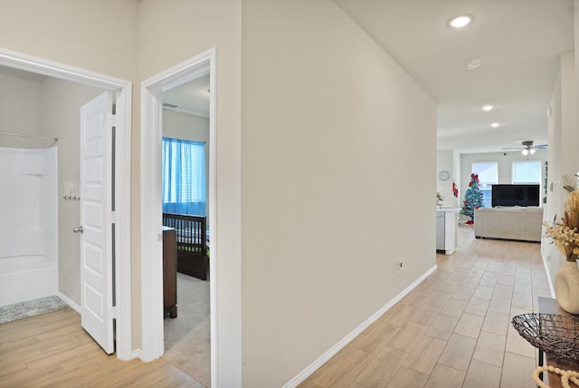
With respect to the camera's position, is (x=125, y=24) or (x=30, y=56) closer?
(x=30, y=56)

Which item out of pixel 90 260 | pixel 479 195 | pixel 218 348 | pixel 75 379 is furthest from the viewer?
pixel 479 195

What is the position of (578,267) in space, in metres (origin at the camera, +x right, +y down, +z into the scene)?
(1.60, 0.41, 1.75)

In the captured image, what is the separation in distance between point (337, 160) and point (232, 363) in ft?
5.07

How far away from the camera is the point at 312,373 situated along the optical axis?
2.16 meters

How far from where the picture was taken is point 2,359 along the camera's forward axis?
94.1 inches

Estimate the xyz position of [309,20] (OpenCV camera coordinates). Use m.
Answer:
(0.14, -1.17, 2.14)

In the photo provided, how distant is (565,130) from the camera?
3174mm

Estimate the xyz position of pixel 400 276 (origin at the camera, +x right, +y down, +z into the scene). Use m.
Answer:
(1.25, 0.94, 3.59)

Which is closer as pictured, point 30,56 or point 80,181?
point 30,56

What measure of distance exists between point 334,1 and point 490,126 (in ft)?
20.3

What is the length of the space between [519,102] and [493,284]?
2933 millimetres

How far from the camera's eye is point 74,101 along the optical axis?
3.22 meters

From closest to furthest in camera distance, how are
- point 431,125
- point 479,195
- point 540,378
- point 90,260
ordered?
point 540,378 < point 90,260 < point 431,125 < point 479,195

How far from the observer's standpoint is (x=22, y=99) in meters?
3.75

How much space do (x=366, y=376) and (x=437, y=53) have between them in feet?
9.86

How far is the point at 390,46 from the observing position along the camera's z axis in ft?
10.1

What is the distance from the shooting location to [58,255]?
3664 mm

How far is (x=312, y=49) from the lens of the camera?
2178 millimetres

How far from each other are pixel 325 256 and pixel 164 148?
4060mm

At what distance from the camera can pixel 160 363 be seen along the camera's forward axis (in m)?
2.31

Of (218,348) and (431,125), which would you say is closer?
(218,348)

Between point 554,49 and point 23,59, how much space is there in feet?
14.1
